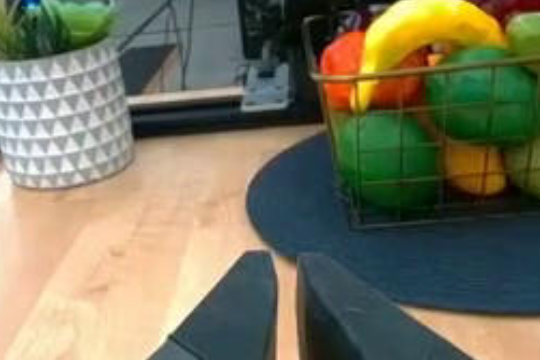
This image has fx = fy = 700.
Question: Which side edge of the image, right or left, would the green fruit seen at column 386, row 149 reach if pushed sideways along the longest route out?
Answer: Left

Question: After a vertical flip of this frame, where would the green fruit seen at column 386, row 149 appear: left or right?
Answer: Right

